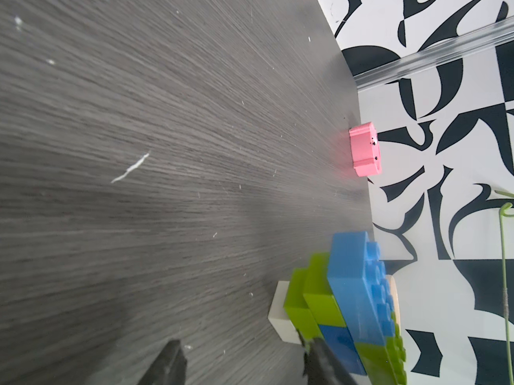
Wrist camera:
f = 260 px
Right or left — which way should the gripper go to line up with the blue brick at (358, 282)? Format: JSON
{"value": "right"}
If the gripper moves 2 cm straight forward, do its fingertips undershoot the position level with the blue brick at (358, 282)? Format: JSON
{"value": true}
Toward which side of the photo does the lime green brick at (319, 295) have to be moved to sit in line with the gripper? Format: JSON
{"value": "left"}
